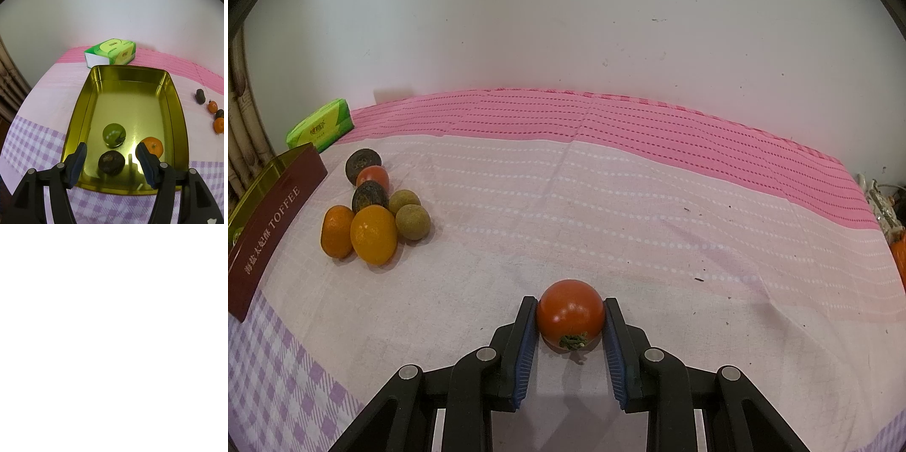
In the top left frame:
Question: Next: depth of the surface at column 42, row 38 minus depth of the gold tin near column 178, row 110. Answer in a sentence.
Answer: Depth difference is 223 mm.

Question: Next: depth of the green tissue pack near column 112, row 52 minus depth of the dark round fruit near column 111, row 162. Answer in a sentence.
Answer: Depth difference is 103 mm.

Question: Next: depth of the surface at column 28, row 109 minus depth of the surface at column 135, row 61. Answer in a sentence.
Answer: Depth difference is -81 mm.

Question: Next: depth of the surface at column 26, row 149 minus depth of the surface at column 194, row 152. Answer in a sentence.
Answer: Depth difference is 24 mm.

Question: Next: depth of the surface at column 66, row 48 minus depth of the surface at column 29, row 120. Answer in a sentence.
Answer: Depth difference is 227 mm.

